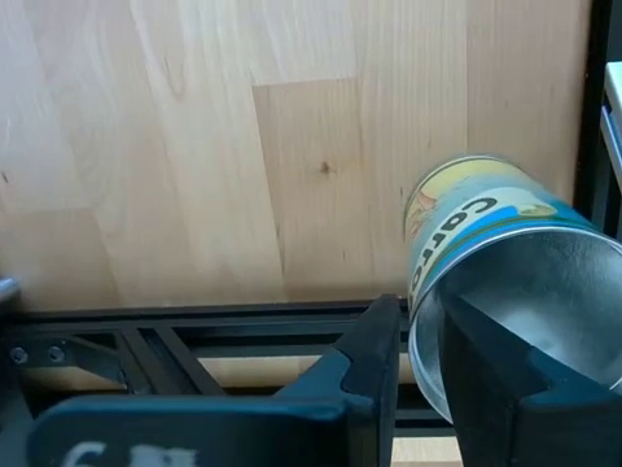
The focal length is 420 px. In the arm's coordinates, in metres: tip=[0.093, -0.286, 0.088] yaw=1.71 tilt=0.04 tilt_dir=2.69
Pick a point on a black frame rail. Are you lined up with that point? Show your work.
Black frame rail: pixel (604, 156)
Going straight down, the gripper lands at: (391, 215)
Offset right in the picture ≈ 0.089 m
Offset up in the picture ≈ 0.030 m
Picture right, in the arm's axes = (cos(yaw), sin(yaw)) = (cos(1.71), sin(1.71)) = (-0.139, 0.990)
Picture up, in the arm's axes = (-sin(yaw), cos(yaw)) = (-0.990, -0.139)
Move = offset right × picture right + offset up × picture up = 0.089 × (-0.139, 0.990) + 0.030 × (-0.990, -0.139) = (-0.042, 0.084) m
Goal = tip + move = (0.093, -0.286) + (-0.042, 0.084) = (0.051, -0.202) m
Length of the move = √((-0.042)² + 0.084²) = 0.094 m
Lined up (within 0.02 m)? 0.094 ≥ 0.02, so no
